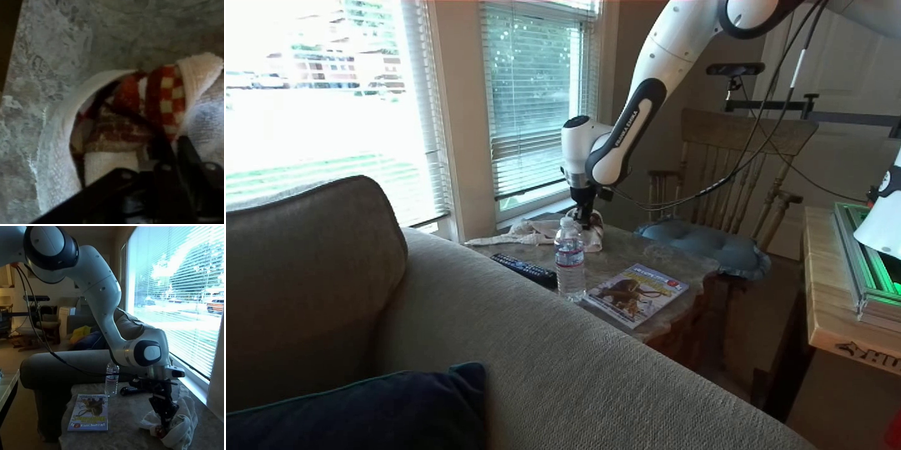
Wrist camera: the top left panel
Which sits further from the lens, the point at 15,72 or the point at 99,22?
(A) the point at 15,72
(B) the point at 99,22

(A) the point at 15,72

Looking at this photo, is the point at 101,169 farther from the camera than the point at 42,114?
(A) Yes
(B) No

(B) No

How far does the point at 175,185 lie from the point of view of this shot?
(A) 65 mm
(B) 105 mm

(B) 105 mm

